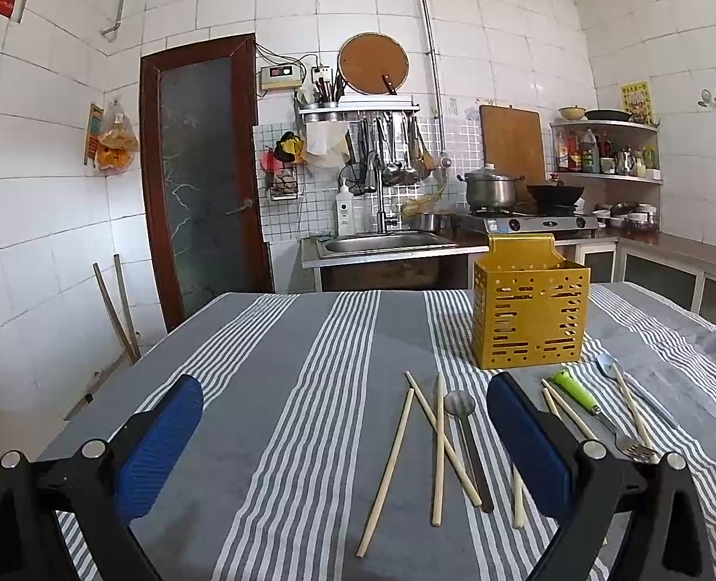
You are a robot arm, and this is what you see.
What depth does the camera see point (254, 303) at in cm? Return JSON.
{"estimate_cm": 69.0}
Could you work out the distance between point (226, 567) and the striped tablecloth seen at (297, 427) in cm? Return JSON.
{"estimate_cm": 17.1}
